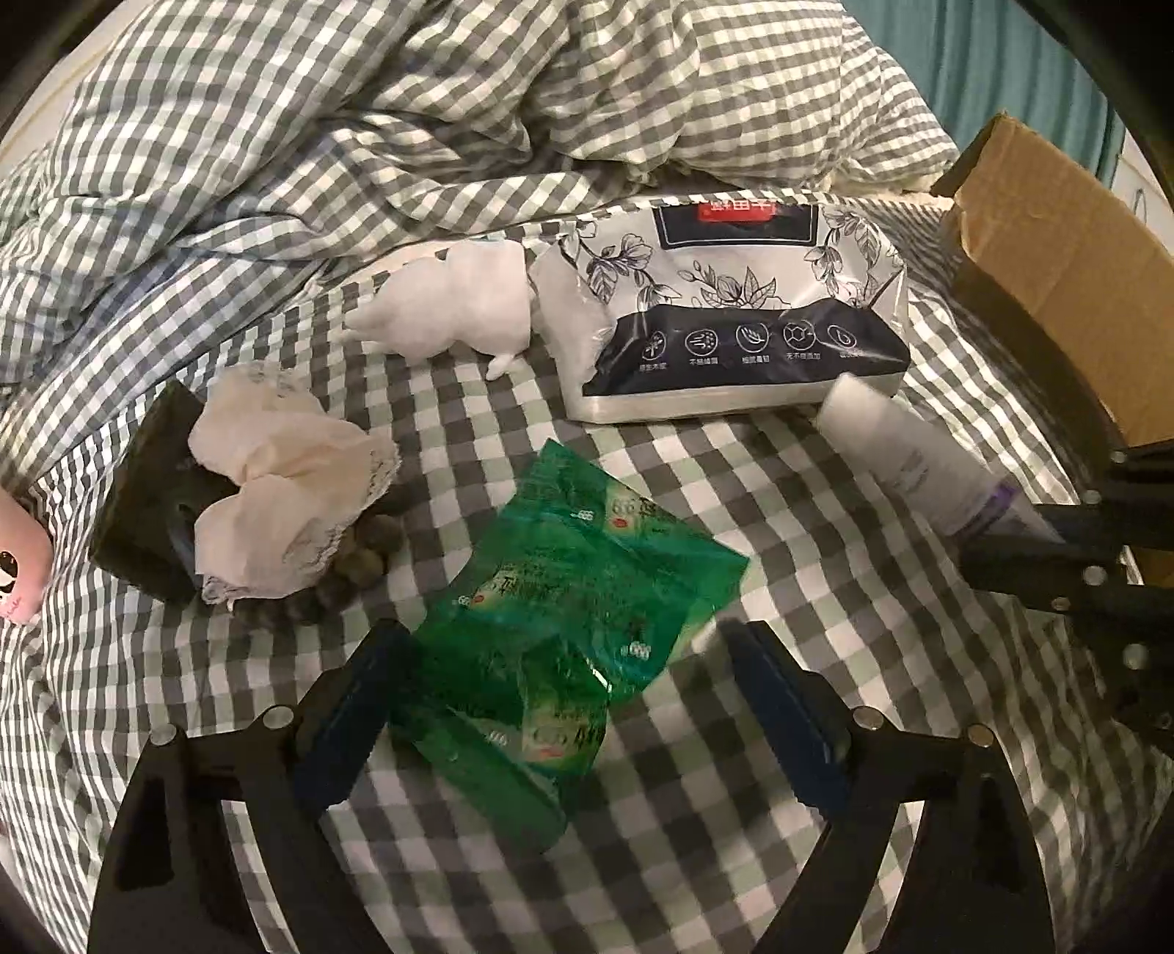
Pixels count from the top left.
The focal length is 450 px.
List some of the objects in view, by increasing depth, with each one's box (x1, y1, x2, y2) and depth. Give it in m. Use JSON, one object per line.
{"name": "green plastic wrapper", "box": [391, 441, 748, 850], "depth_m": 0.100}
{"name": "crumpled white tissue", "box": [189, 363, 399, 605], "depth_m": 0.107}
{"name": "white tissue pack", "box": [530, 200, 910, 423], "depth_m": 0.128}
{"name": "crumpled white tissue", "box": [344, 239, 531, 380], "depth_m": 0.144}

